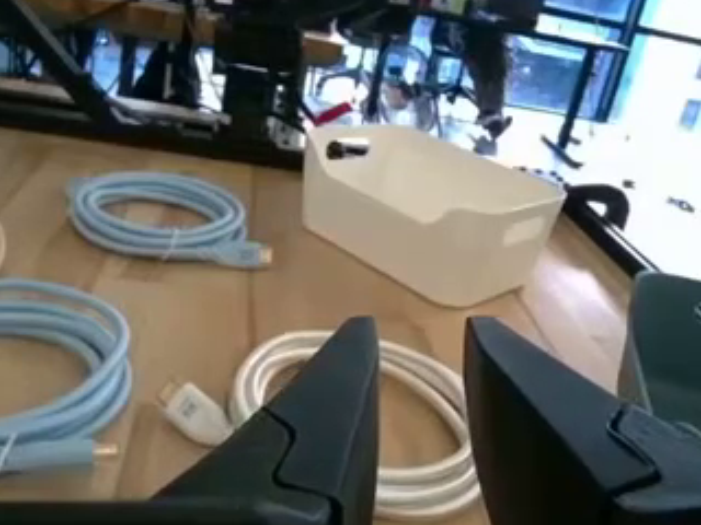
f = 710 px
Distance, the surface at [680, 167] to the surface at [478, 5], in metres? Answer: 1.797 meters
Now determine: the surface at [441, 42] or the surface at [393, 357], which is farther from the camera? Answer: The surface at [441, 42]
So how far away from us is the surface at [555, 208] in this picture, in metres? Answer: 0.559 meters
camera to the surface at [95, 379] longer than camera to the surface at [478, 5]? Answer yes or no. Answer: No
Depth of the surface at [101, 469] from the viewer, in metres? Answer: 0.311 meters
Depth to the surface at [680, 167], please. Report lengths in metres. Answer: 4.348 meters
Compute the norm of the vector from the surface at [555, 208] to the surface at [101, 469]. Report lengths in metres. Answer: 0.389 meters
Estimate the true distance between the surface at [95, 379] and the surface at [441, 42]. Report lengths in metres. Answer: 3.608 meters
